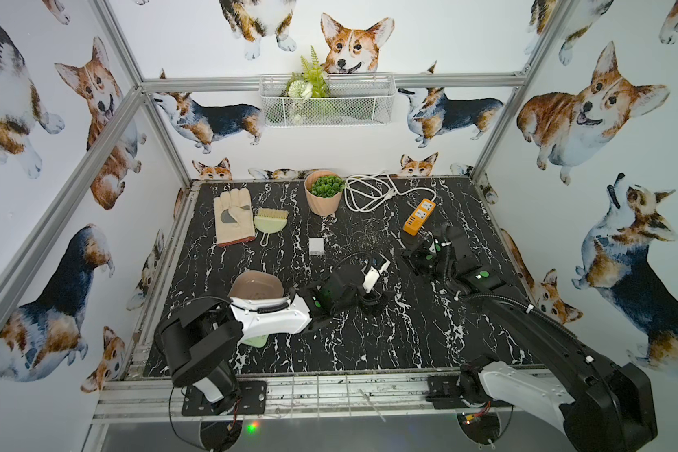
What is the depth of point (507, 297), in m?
0.518
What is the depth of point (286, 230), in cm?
108.7
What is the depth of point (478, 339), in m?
0.844
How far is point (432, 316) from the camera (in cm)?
88.8
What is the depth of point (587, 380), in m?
0.418
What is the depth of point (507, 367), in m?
0.633
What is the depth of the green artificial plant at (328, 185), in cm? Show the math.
True size ≈ 11.1 cm
Edges: (313, 185), (344, 185)
Size in the image = 344 - 313 = 31 px
Focal length ≈ 300 px
Distance = focal length · true size / size in the image = 300 · 11.1 / 31 = 107.4 cm
